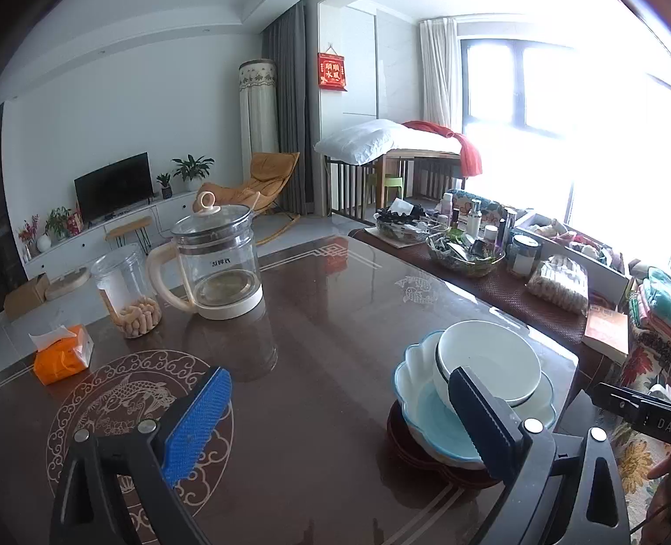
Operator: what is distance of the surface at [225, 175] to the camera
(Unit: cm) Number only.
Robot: 266.2
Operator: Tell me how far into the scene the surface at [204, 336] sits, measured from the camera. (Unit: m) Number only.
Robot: 0.424
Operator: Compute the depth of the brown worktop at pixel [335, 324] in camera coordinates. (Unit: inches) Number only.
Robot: 17.8
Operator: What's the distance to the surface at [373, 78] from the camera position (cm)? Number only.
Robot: 232.5
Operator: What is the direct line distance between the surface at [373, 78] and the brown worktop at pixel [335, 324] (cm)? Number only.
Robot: 289.6
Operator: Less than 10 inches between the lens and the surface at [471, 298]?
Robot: No.
